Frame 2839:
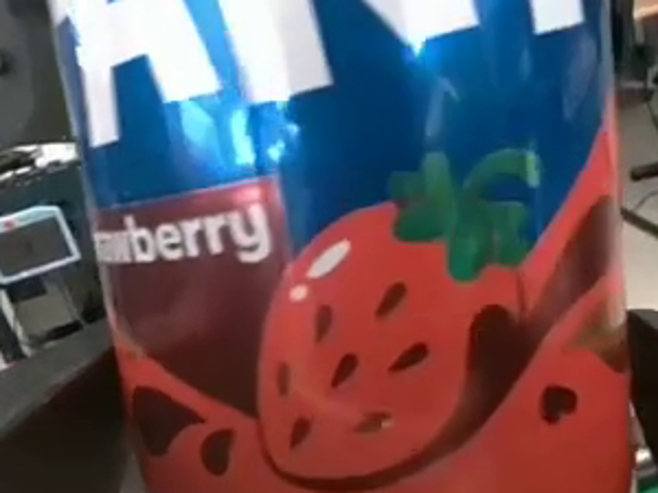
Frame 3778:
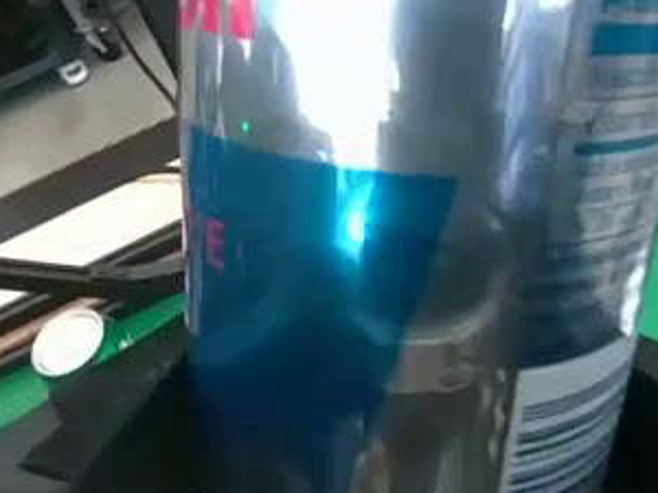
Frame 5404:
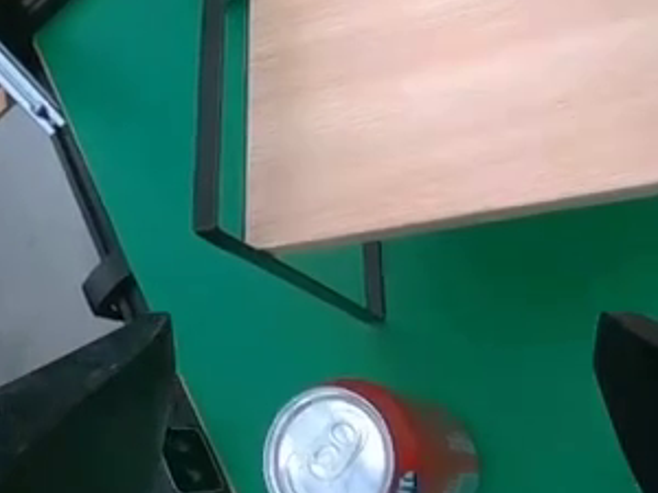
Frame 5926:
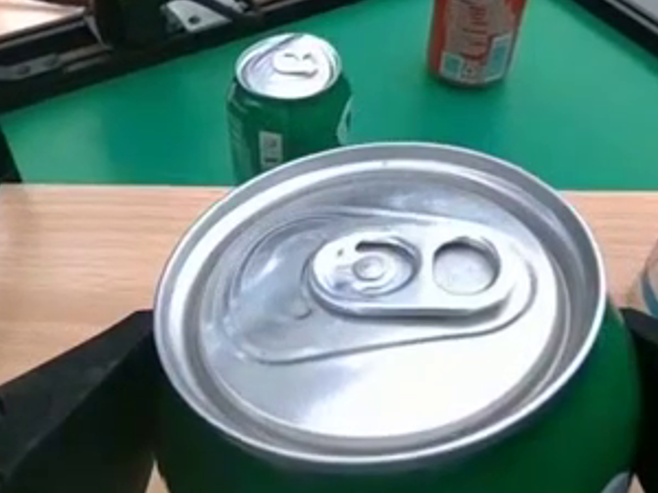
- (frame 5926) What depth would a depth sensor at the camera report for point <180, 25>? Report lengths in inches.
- Maybe 21.7 inches.
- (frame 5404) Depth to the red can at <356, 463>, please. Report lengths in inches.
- The red can at <356, 463> sits about 10.8 inches away.
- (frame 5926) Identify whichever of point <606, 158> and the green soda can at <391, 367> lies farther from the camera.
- Point <606, 158>, I'd say.
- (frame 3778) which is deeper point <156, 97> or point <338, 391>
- The farther one is point <156, 97>.
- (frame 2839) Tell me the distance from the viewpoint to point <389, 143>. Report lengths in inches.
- Somewhere near 2.7 inches.
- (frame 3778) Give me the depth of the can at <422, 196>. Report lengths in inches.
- 2.5 inches or so.
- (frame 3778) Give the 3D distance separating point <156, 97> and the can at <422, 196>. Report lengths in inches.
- ~97.1 inches
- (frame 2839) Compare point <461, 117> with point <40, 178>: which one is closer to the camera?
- Should be point <461, 117>.
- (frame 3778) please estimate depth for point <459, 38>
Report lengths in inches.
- I'd say 2.3 inches.
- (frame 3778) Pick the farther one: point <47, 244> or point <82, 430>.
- Farther: point <47, 244>
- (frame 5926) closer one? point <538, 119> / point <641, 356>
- Point <641, 356> is closest.
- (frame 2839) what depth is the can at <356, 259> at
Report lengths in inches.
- That's 2.8 inches.
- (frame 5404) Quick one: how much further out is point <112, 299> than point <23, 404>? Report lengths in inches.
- My estimate is 17.1 inches.
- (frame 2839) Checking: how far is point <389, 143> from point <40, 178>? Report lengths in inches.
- approx 103.3 inches
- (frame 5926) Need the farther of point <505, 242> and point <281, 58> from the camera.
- Point <281, 58> is farther.
